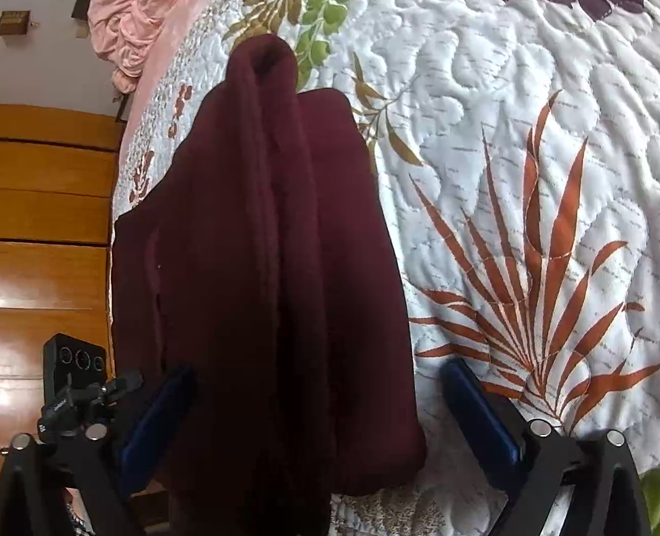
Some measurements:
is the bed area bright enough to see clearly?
yes, it's well lit
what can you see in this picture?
a folded maroon cloth item on a white quilted bedspread with leaf patterns, a wooden floor, some pink fabric and parts of grippers.
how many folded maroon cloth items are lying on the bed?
just one
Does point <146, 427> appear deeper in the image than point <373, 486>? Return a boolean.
False
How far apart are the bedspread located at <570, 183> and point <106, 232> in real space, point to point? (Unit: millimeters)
2160
